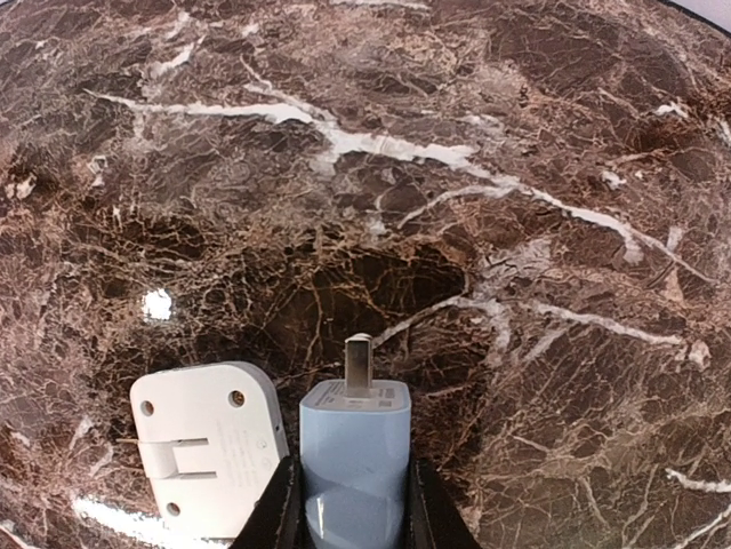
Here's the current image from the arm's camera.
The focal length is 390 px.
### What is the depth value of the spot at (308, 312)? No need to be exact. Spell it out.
fourteen centimetres

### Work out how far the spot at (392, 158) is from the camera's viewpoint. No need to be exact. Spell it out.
fifteen centimetres

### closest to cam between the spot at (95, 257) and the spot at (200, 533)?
the spot at (200, 533)

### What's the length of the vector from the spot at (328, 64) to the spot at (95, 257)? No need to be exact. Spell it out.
thirteen centimetres

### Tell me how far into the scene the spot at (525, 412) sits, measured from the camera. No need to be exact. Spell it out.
thirteen centimetres

